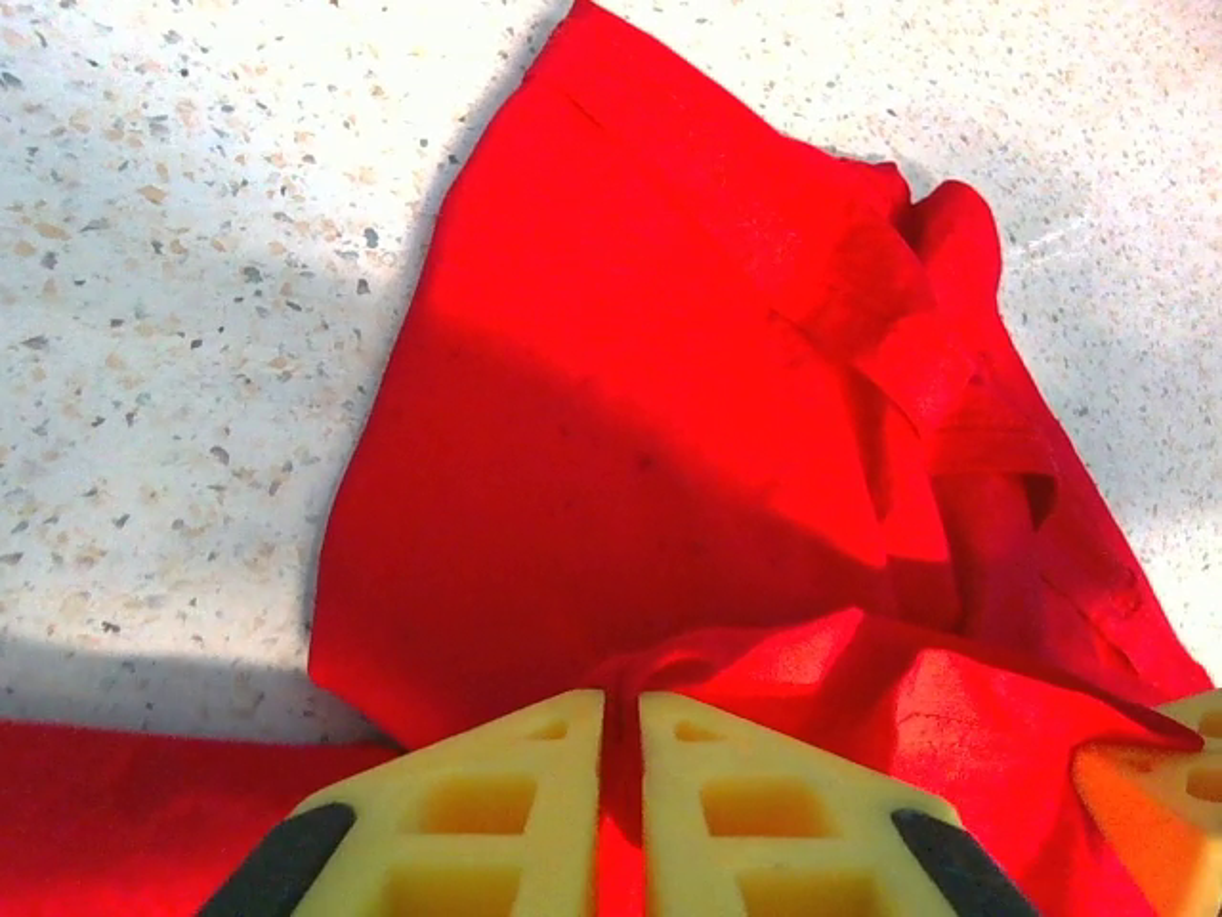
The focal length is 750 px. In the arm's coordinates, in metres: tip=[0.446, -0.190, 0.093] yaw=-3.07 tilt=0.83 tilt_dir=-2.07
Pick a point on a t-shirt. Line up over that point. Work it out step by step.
T-shirt: pixel (631, 440)
Spot straight below the gripper: (458, 684)
Error right in the picture ≈ 0.043 m
Error up in the picture ≈ 0.056 m
Picture right, in the arm's axes = (cos(yaw), sin(yaw)) = (cos(-3.07), sin(-3.07)) = (-0.997, -0.072)
Picture up, in the arm's axes = (-sin(yaw), cos(yaw)) = (0.072, -0.997)
Move = error right × picture right + error up × picture up = 0.043 × (-0.997, -0.072) + 0.056 × (0.072, -0.997) = (-0.039, -0.059) m
Target = tip + move = (0.446, -0.190) + (-0.039, -0.059) = (0.407, -0.249) m
Distance to move = √((-0.039)² + (-0.059)²) = 0.071 m
Lined up to begin with (within 0.02 m)? 0.071 ≥ 0.02, so no
